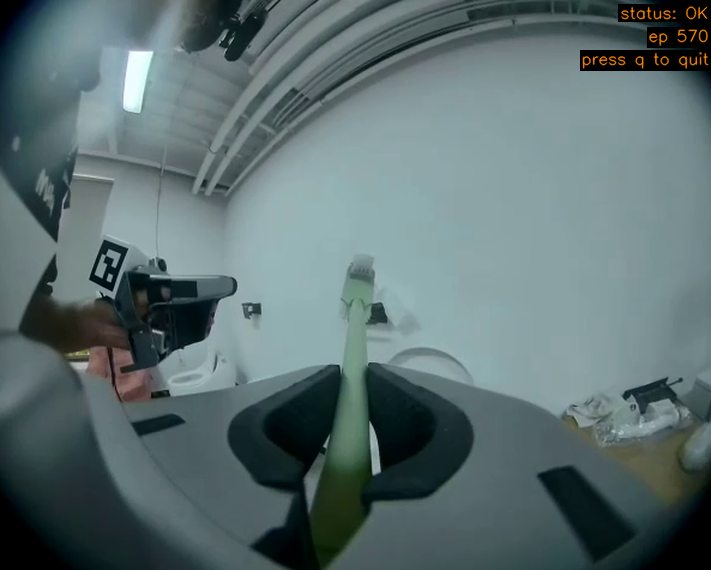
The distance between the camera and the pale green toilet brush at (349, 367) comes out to 112 millimeters.
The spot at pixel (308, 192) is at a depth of 1121 millimeters.
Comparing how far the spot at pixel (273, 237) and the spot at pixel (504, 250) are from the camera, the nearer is the spot at pixel (504, 250).
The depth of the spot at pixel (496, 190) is 531 millimeters.
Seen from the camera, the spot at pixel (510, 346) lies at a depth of 516 millimeters.
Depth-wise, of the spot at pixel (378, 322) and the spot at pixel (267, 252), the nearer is the spot at pixel (378, 322).
